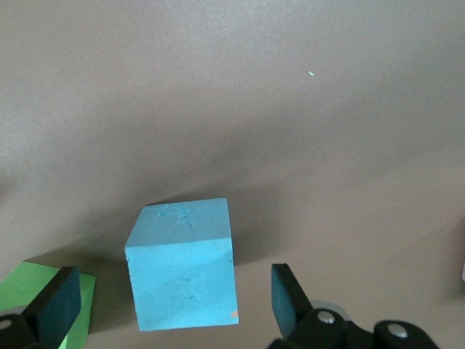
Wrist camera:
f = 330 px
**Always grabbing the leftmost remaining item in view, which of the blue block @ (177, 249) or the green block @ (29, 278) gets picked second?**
The blue block

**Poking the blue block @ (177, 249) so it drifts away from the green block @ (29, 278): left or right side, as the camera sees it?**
Left

